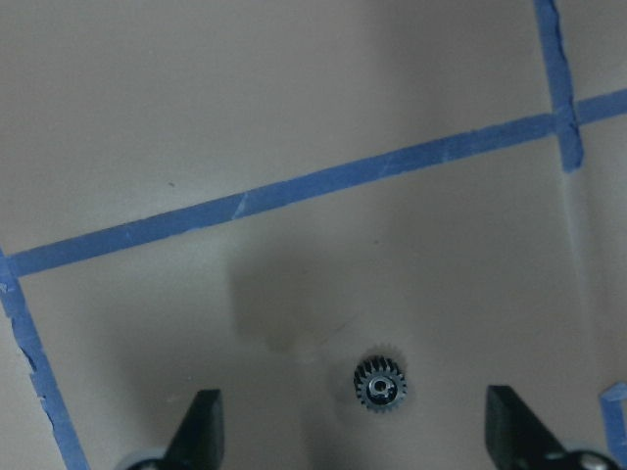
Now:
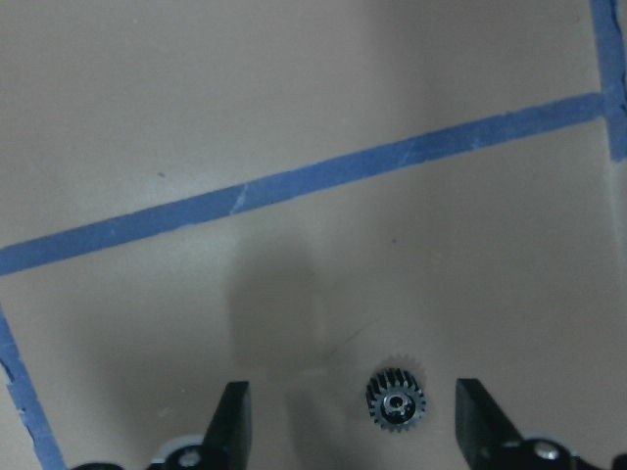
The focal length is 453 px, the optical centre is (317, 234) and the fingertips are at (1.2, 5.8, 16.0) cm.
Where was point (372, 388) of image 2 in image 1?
[359, 374]
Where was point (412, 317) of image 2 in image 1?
[394, 310]
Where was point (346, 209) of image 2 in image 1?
[334, 214]
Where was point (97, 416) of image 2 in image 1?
[111, 402]
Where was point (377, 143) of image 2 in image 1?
[360, 157]
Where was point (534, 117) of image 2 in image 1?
[495, 134]
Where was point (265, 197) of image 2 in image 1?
[263, 204]
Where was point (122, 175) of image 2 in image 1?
[137, 185]
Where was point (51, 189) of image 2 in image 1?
[74, 197]
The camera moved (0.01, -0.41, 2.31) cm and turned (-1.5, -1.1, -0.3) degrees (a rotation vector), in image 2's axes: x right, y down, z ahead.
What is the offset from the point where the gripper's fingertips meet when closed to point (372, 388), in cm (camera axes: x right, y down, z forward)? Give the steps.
Match in image 1: (359, 374)
Lens distortion: small
Corrected for the turn = (359, 374) rotated by (1.5, 1.1, 0.3) degrees = (367, 362)
Disparity in y = 362 - 388 = -26 px
Pixels from centre = 362 - 234 = 128 px
Depth = (focal length × move down - pixels from centre × move ahead) / disparity = (453 × (-0.41) - 128 × 2.31) / (-26) = (-185.73 - 295.68) / (-26) = -481.41 / (-26) = 18.5 cm
Right of the camera = (x - centre x) × depth / focal length = (372 - 317) × 18.5 / 453 = 2.2 cm
Down from the camera = (y - centre y) × depth / focal length = (388 - 234) × 18.5 / 453 = 6.3 cm
From the fingertips = (right, down, depth) - fingertips = (2.2, 6.3, 18.5) - (1.2, 5.8, 16.0) = (1.0, 0.5, 2.5) cm
Would closing now pinch that exact spot? no
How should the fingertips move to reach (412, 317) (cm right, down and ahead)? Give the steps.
Match in image 1: (394, 310)
Lens distortion: small, but the point shifts too little to triangulate reliably
Depth ≈ 17.3 cm
Right of the camera = (x - centre x) × depth / focal length = (412 - 317) × 17.3 / 453 = 3.6 cm
Down from the camera = (y - centre y) × depth / focal length = (317 - 234) × 17.3 / 453 = 3.2 cm
From the fingertips = (right, down, depth) - fingertips = (3.6, 3.2, 17.3) - (1.2, 5.8, 16.0) = (2.4, -2.6, 1.3) cm
Would closing now pinch that exact spot? no
